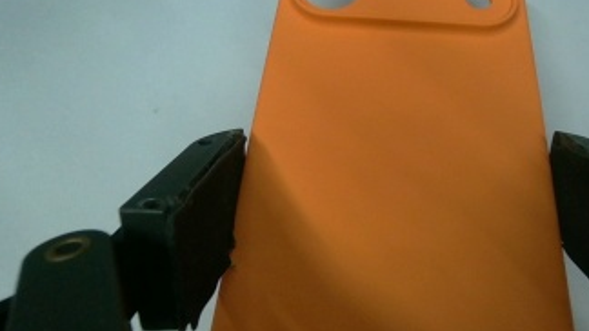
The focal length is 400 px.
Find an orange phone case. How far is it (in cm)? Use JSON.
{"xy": [397, 231], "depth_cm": 7.7}
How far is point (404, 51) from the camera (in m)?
0.095
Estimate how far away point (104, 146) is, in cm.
14.4
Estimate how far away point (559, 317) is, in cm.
7.2
